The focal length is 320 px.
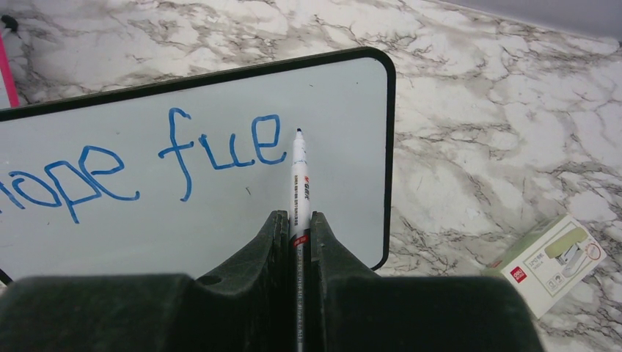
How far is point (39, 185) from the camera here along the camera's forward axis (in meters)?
0.195

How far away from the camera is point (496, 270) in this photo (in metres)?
0.318

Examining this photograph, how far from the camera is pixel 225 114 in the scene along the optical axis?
7.63 inches

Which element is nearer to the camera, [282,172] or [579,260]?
[282,172]

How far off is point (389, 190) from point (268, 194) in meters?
0.095

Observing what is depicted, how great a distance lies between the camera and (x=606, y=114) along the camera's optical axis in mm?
428

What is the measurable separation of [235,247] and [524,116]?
40.4 centimetres

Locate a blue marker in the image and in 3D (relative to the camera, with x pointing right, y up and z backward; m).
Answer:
(299, 176), at (-0.007, 0.001, -0.157)

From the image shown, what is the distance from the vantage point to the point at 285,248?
0.321 feet

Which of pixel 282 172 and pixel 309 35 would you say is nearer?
pixel 282 172

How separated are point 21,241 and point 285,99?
205 millimetres

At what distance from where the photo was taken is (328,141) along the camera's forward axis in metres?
0.217

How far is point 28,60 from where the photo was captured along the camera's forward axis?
39.9 cm

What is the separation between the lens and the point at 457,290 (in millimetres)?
32

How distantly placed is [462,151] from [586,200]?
6.29 inches

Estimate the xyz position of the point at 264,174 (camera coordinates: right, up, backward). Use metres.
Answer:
(-0.034, 0.003, -0.222)

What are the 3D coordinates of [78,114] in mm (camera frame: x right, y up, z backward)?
(-132, 36, -177)

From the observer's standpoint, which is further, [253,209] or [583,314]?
[583,314]
